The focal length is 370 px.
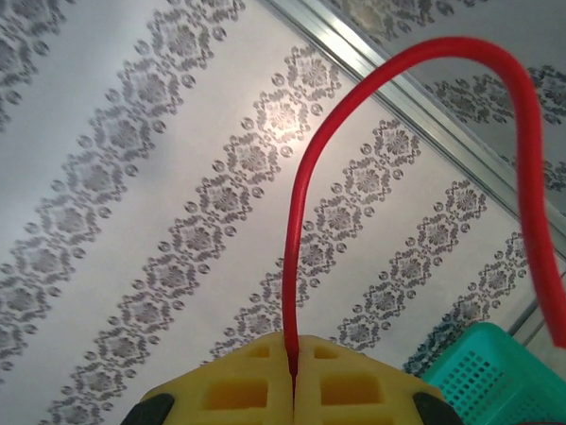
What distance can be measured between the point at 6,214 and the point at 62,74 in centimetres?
17.0

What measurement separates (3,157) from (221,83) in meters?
0.25

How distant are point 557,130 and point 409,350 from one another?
0.37m

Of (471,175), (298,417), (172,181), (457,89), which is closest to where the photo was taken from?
(298,417)

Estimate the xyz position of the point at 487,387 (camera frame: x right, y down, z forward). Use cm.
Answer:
(28.3, 24.3, 50.5)

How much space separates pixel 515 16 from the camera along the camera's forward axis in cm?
22.7

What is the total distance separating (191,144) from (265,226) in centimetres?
13.2

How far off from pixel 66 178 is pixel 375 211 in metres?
0.37

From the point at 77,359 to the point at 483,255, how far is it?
0.57m

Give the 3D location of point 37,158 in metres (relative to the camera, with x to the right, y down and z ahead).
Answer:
(-0.267, -0.059, 0.403)

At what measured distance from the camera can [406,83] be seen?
1.329 feet

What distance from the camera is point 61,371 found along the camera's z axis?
1.558 feet

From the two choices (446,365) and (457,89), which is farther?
(446,365)

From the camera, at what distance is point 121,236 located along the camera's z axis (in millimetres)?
441

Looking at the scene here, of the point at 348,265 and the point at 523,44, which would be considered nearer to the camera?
the point at 523,44

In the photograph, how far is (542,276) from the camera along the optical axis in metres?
0.06

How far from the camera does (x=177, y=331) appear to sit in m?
0.48

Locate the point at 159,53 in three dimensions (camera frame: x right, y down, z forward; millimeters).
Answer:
(-130, -168, 392)

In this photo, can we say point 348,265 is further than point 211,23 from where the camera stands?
Yes

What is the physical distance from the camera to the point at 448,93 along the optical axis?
383mm

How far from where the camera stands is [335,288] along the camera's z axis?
0.51 meters

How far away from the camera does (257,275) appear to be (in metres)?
0.48

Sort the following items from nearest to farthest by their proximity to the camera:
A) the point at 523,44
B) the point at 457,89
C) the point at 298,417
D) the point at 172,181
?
the point at 298,417
the point at 523,44
the point at 457,89
the point at 172,181
